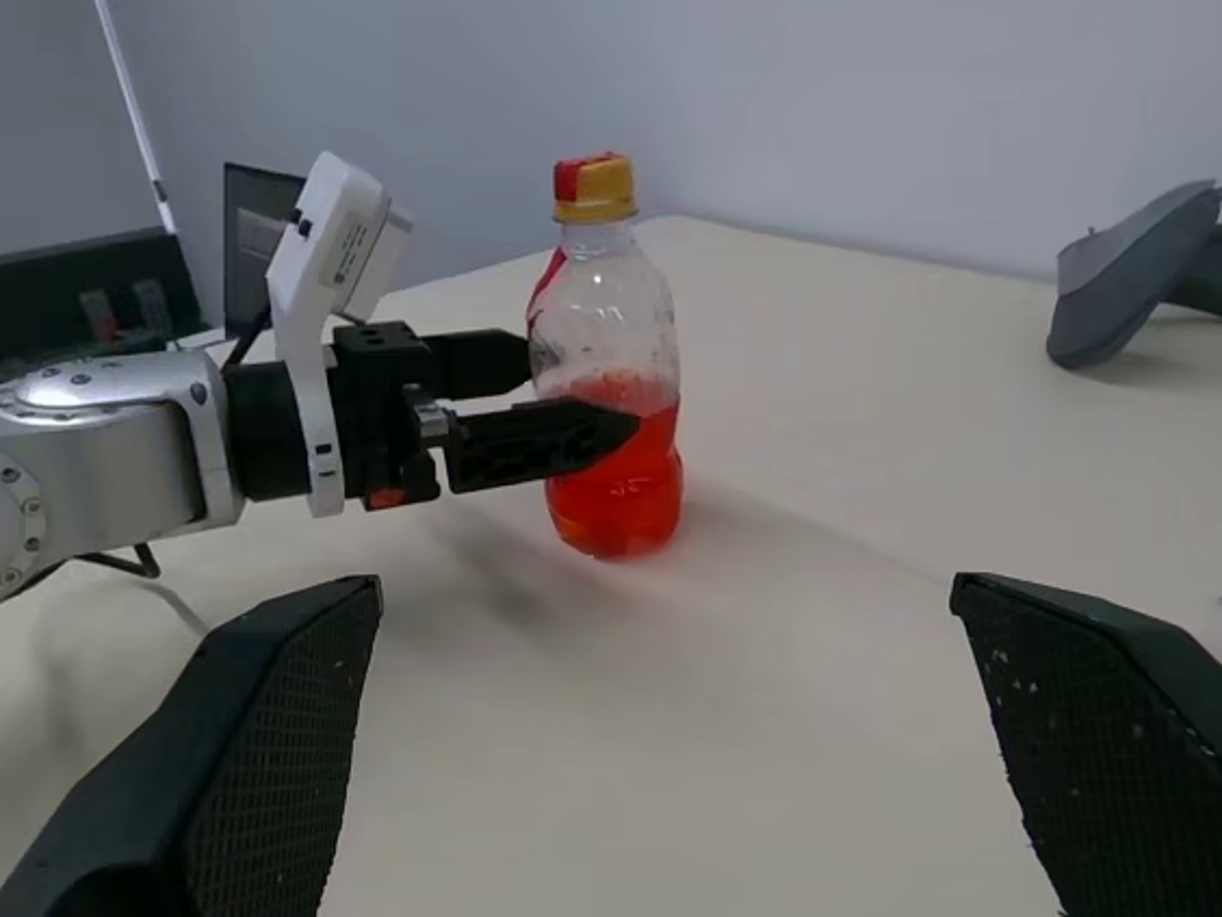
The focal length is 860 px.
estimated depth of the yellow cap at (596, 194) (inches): 11.5
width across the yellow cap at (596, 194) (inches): 1.1
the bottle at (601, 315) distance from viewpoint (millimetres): 313
